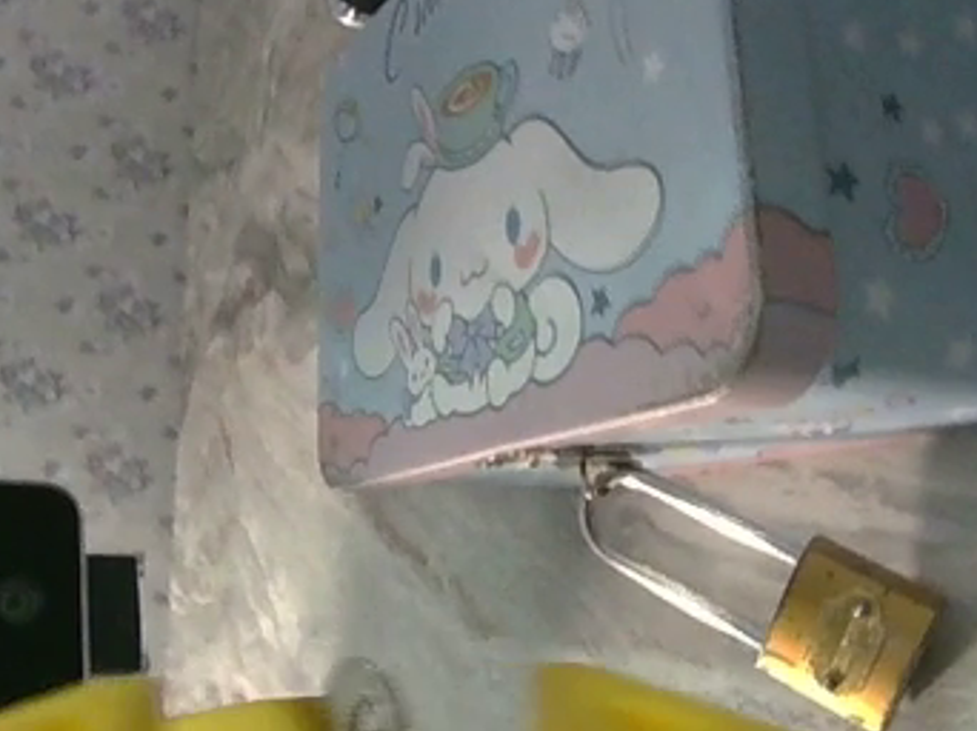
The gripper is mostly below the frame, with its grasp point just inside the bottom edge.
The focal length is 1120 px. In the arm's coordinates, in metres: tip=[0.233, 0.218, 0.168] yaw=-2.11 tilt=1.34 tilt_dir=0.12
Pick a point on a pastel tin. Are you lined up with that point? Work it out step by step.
Pastel tin: pixel (704, 132)
Where the gripper would land if lowered straight down: right of the image
Error right in the image: about -0.027 m
Error up in the image: about 0.092 m
Image right, in the arm's axes = (cos(yaw), sin(yaw)) = (cos(-2.11), sin(-2.11)) = (-0.513, -0.858)
Image up, in the arm's axes = (-sin(yaw), cos(yaw)) = (0.858, -0.513)
Move = error right * image right + error up * image up = -0.027 * (-0.513, -0.858) + 0.092 * (0.858, -0.513) = (0.093, -0.024) m
New position = tip + move = (0.233, 0.218) + (0.093, -0.024) = (0.326, 0.194) m
Distance to move = sqrt(0.093^2 + (-0.024)^2) = 0.096 m
Lined up (within 0.02 m)? 0.096 >= 0.02, so no
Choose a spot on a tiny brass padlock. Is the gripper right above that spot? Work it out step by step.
Tiny brass padlock: pixel (847, 623)
Where the gripper would land if lowered straight down: right of the image
Error right in the image: about -0.075 m
Error up in the image: about 0.025 m
Image right, in the arm's axes = (cos(yaw), sin(yaw)) = (cos(-2.11), sin(-2.11)) = (-0.513, -0.858)
Image up, in the arm's axes = (-sin(yaw), cos(yaw)) = (0.858, -0.513)
Move = error right * image right + error up * image up = -0.075 * (-0.513, -0.858) + 0.025 * (0.858, -0.513) = (0.060, 0.052) m
New position = tip + move = (0.233, 0.218) + (0.060, 0.052) = (0.293, 0.270) m
Distance to move = sqrt(0.060^2 + 0.052^2) = 0.079 m
Lined up (within 0.02 m)? 0.079 >= 0.02, so no
